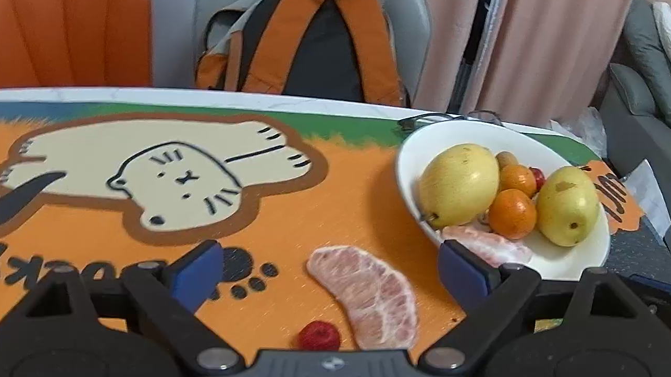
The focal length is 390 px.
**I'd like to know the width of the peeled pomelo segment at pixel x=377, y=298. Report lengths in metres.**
Approximately 0.043 m.

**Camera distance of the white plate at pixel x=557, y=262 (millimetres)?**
Approximately 282 mm.

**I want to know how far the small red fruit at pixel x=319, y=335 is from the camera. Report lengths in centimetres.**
Approximately 20.9 cm.

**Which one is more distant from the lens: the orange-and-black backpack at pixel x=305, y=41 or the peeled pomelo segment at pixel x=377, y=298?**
The orange-and-black backpack.

